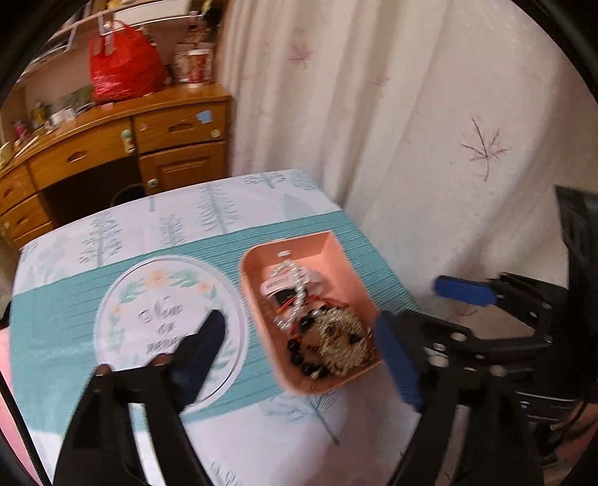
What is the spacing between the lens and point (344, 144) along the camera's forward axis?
1.207ft

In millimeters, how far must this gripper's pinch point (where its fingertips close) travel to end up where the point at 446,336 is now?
90

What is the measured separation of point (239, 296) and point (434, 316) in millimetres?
288

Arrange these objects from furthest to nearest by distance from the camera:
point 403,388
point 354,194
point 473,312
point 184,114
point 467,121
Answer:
point 184,114 → point 354,194 → point 473,312 → point 467,121 → point 403,388

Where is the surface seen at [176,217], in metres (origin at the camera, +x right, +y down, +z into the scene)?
(-0.197, -0.059, 0.334)

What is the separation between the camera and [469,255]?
22.4 centimetres

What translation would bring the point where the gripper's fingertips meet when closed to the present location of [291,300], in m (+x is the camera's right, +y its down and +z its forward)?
(-0.007, 0.020, 0.134)

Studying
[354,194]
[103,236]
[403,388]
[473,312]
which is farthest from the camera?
[354,194]

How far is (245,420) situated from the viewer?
185mm

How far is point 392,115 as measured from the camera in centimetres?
29.7

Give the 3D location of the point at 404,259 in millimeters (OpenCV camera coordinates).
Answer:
(164, 9, 325)

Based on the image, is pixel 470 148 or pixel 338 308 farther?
pixel 338 308

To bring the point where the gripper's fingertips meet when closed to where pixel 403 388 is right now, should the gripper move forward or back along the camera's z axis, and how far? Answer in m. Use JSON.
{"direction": "back", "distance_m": 0.062}

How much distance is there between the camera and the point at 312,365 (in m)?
0.23

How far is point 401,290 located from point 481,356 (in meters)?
0.26

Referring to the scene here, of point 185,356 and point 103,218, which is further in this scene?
point 103,218

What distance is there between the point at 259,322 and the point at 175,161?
2.540 ft

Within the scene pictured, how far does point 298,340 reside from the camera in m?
0.24

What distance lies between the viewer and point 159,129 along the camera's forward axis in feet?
1.95

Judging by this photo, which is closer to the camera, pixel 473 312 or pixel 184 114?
pixel 473 312

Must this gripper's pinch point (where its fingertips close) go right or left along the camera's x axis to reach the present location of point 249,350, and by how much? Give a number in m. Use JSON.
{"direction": "left", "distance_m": 0.053}

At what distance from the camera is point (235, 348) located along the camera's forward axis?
0.23 meters

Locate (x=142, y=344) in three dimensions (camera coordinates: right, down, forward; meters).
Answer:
(-0.178, 0.105, 0.206)

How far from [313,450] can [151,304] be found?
0.826ft

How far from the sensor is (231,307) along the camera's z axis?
26.4 cm

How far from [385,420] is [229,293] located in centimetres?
25.0

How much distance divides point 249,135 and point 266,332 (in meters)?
0.59
